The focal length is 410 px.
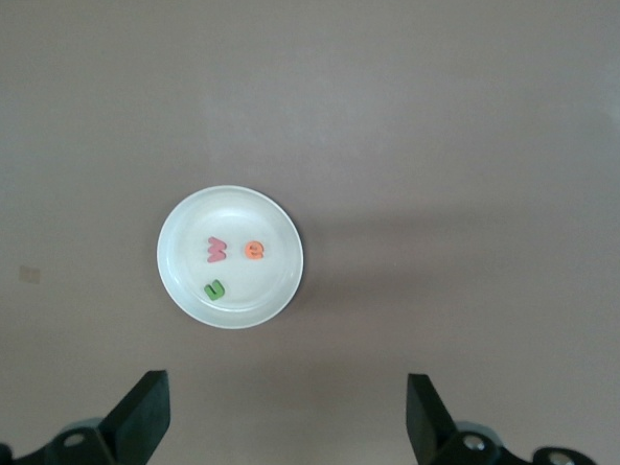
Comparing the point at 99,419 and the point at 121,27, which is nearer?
the point at 121,27

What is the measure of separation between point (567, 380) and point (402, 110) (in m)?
0.466

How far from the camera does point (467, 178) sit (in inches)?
21.49

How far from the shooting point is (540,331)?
1.891 ft

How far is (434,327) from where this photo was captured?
22.89 inches

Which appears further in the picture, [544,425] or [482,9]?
[544,425]

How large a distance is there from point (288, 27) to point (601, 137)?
44.2 cm

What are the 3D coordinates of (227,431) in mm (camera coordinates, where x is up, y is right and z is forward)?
(-306, -127, 620)

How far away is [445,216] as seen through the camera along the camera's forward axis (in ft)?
1.822

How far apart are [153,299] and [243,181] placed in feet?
0.717

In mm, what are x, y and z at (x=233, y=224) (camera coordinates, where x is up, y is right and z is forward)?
(12, -105, 563)

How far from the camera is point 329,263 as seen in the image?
572 mm

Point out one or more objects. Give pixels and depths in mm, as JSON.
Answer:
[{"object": "beige plate", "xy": [274, 291], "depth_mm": 570}]

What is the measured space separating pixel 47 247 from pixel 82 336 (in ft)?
0.464

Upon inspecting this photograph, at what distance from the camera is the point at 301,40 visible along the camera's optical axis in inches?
20.70

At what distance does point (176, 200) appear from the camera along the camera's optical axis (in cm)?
56.6

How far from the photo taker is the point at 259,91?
1.765 feet

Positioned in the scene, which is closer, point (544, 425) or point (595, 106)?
point (595, 106)
